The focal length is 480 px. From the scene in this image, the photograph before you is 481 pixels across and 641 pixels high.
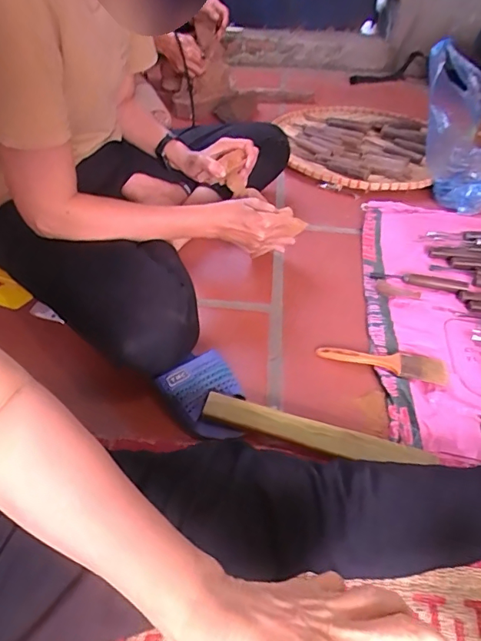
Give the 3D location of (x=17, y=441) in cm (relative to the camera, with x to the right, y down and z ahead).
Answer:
(-14.5, 7.8, 31.0)

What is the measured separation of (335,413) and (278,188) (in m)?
0.607

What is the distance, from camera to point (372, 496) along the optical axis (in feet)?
1.494

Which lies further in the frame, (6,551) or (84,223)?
(84,223)

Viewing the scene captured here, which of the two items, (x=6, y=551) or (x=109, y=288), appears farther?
(x=109, y=288)

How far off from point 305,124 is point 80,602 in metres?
1.221

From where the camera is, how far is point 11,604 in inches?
14.88

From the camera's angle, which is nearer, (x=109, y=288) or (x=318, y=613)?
(x=318, y=613)

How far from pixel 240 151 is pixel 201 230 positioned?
0.526ft

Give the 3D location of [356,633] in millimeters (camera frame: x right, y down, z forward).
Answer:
(67, 182, 278)

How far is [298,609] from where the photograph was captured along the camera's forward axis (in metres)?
0.281

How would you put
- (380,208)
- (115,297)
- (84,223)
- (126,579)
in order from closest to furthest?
(126,579) → (115,297) → (84,223) → (380,208)

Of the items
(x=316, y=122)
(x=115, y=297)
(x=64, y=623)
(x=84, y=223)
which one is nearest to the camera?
(x=64, y=623)

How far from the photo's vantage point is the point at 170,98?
4.233 ft

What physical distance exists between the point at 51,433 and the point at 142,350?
22.0 centimetres

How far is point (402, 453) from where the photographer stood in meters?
0.559

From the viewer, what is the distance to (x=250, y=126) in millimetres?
916

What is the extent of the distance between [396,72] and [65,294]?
1.359 m

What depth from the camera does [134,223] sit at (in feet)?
2.215

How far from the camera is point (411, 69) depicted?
1.479m

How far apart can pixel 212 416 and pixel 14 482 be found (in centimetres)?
30.1

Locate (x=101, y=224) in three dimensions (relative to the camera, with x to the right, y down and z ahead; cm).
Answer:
(-19.2, -13.2, 65.7)

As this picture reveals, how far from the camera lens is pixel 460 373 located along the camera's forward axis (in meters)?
0.683
